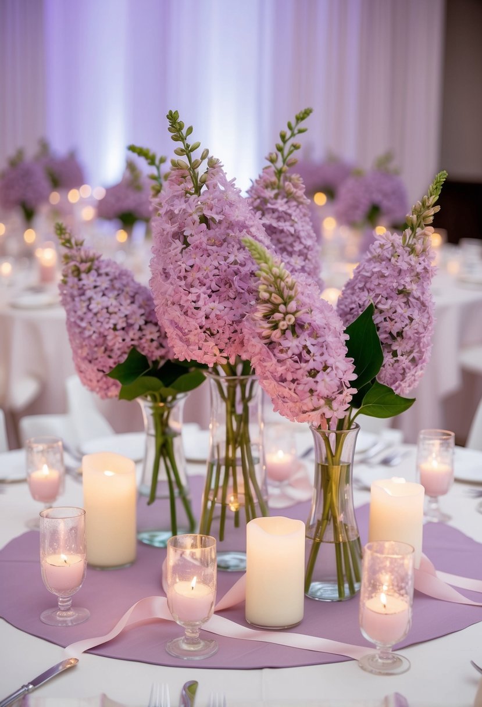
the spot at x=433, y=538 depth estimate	1.97 m
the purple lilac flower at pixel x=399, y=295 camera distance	1.68 m
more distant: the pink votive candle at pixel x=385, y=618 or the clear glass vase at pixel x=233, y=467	the clear glass vase
